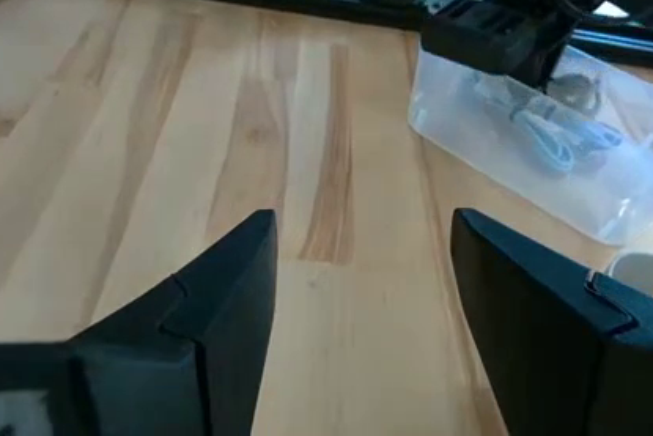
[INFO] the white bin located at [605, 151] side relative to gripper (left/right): Right
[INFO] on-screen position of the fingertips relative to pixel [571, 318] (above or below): Above
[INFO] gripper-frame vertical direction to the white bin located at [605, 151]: Down
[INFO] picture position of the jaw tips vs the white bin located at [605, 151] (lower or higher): Lower
